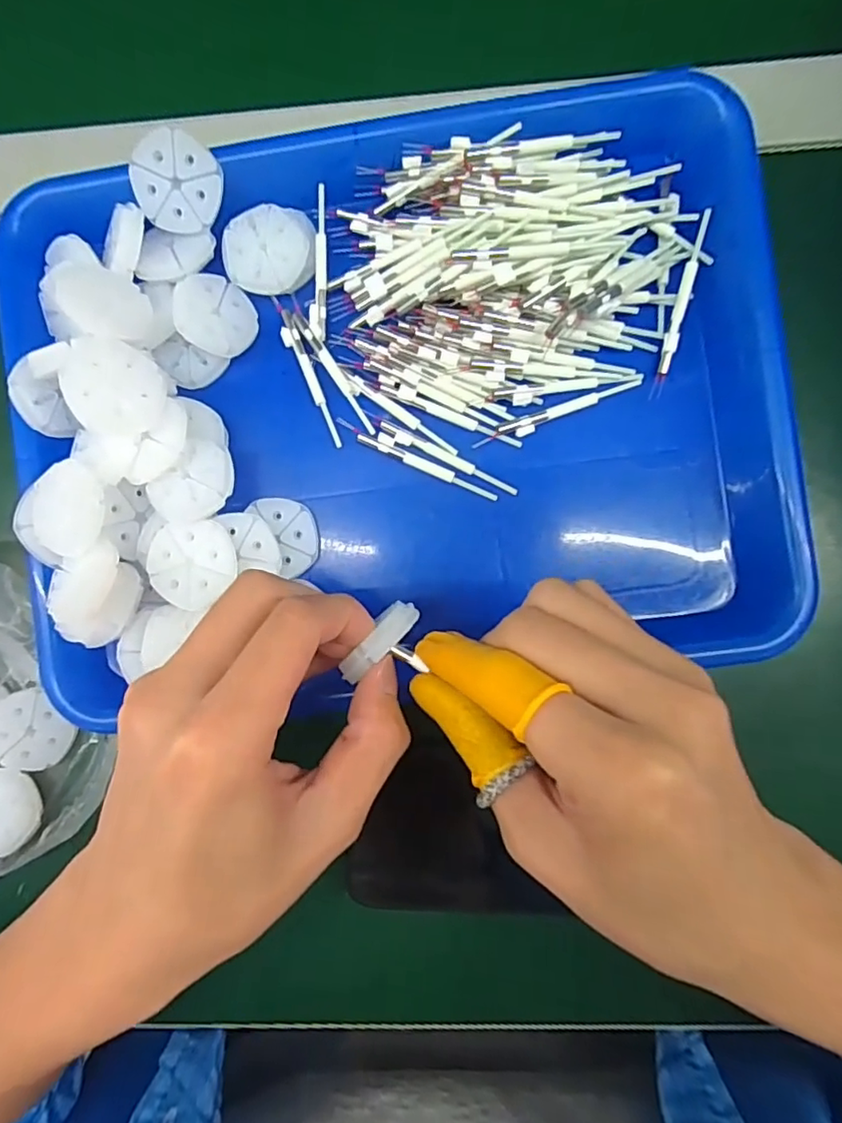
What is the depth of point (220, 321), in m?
0.259
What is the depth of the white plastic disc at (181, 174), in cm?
25.1
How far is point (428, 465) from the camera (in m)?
0.264
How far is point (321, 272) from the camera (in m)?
0.265
